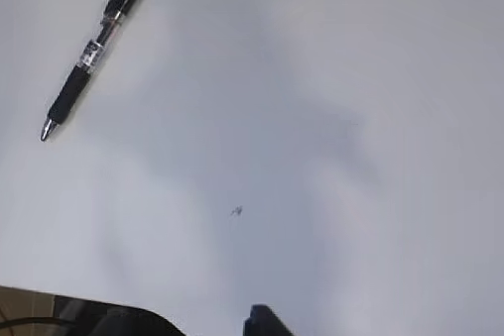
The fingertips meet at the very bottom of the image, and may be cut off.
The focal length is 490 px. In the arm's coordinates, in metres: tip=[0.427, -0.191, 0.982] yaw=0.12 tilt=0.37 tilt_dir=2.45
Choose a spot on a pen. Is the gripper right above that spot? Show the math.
Pen: pixel (79, 78)
Spot straight below the gripper: (255, 212)
Error right in the image ~ -0.114 m
Error up in the image ~ 0.082 m
Image right, in the arm's axes = (cos(yaw), sin(yaw)) = (cos(0.12), sin(0.12)) = (0.993, 0.120)
Image up, in the arm's axes = (-sin(yaw), cos(yaw)) = (-0.120, 0.993)
Move = error right * image right + error up * image up = -0.114 * (0.993, 0.120) + 0.082 * (-0.120, 0.993) = (-0.123, 0.068) m
New position = tip + move = (0.427, -0.191) + (-0.123, 0.068) = (0.304, -0.123) m
Distance to move = sqrt((-0.123)**2 + 0.068**2) = 0.141 m
Lined up (within 0.02 m)? 0.141 >= 0.02, so no
